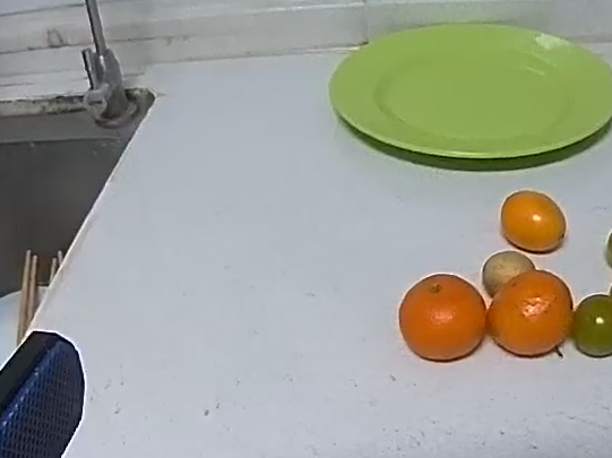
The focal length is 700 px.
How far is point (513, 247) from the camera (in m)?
0.38
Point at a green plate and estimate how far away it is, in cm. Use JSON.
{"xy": [462, 91], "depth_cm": 53.3}
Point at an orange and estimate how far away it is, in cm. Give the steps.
Pixel: (442, 310)
Edges: (398, 317), (485, 317)
Size in pixels = 485 - 398 = 87 px
Actual size: about 3.9 cm
Depth = focal length * actual size / size in pixels = 700 * 3.9 / 87 = 31.4 cm
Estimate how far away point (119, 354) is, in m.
0.32
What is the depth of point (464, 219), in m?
0.40
